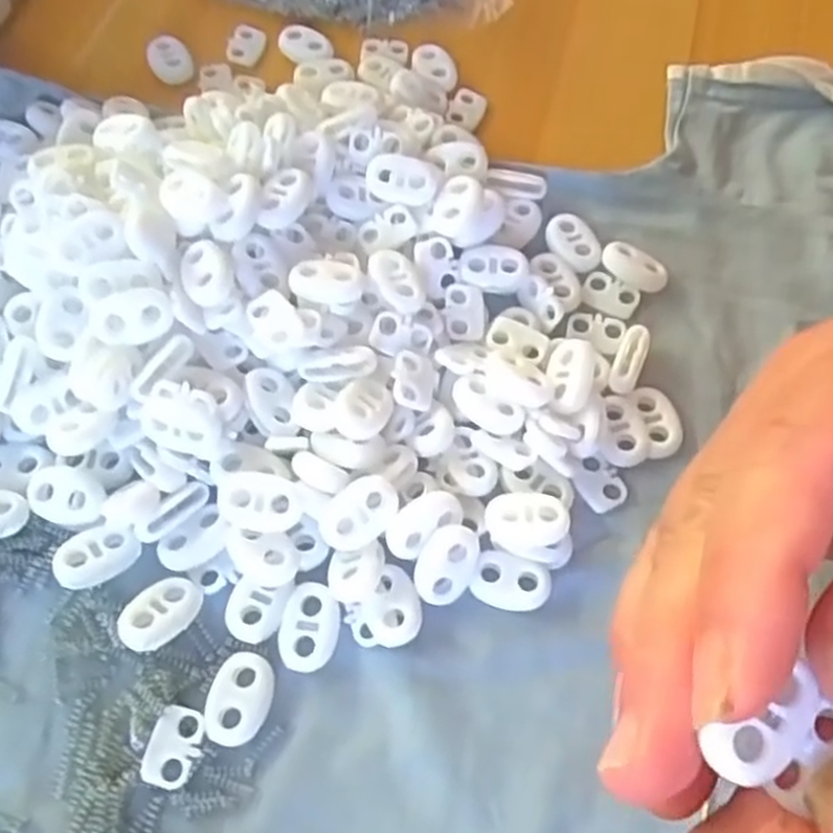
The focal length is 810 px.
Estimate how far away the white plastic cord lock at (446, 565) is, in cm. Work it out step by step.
Opposite edges: (446, 524), (446, 604)
Physical size: about 2.1 cm
Apparent size = 604 - 524 = 80 px
Depth = focal length * physical size / apparent size = 810 * 2.1 / 80 = 21.3 cm
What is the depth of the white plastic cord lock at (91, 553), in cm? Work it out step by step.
Opposite edges: (54, 575), (134, 535)
Physical size: about 2.4 cm
Apparent size = sqrt((134 - 54)^2 + (575 - 535)^2) = 89 px
Depth = focal length * physical size / apparent size = 810 * 2.4 / 89 = 21.8 cm
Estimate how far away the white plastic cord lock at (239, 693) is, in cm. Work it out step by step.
Opposite edges: (258, 655), (221, 745)
Physical size: about 2.4 cm
Apparent size = sqrt((258 - 221)^2 + (745 - 655)^2) = 97 px
Depth = focal length * physical size / apparent size = 810 * 2.4 / 97 = 20.0 cm
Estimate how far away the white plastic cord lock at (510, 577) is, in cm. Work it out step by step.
Opposite edges: (476, 571), (549, 596)
Physical size: about 2.1 cm
Apparent size = sqrt((549 - 476)^2 + (596 - 571)^2) = 77 px
Depth = focal length * physical size / apparent size = 810 * 2.1 / 77 = 22.1 cm
